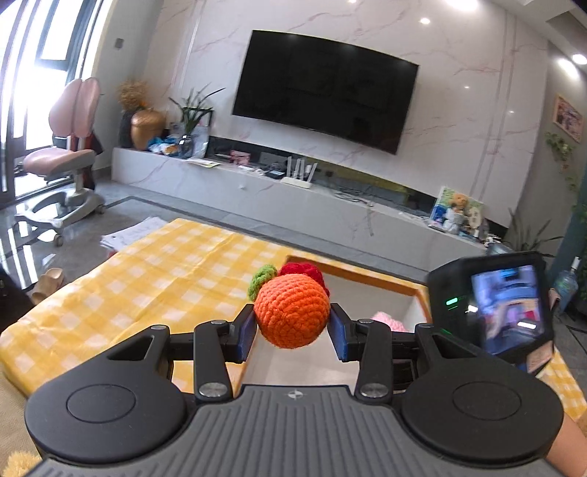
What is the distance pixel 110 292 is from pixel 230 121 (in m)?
1.784

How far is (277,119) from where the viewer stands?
5.554 feet

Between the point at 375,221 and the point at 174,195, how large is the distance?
1431 millimetres

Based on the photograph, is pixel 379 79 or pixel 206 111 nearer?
pixel 379 79

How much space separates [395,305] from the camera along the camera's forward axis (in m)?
0.386

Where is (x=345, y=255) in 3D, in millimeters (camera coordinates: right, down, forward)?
(310, 53, 1665)

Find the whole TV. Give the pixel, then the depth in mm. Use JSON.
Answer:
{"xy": [323, 90], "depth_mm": 1561}

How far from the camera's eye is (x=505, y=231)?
173.6cm

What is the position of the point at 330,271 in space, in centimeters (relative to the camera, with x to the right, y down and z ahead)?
(5.0, 3.6, 38.7)

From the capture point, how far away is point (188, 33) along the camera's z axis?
1.601 m

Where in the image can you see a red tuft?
(303, 270)

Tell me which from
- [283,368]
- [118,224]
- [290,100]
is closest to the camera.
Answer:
[283,368]

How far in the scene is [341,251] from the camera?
5.557 feet

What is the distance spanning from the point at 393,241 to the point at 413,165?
558 millimetres

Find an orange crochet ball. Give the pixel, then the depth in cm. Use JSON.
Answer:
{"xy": [292, 316], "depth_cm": 11.9}

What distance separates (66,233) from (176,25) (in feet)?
6.079

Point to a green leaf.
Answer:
[261,279]

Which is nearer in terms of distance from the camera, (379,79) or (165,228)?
(165,228)

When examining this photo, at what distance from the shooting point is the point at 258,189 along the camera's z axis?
174.1 cm

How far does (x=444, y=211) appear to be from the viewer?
1.753m

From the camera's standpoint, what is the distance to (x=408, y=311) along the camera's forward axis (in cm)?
37.9
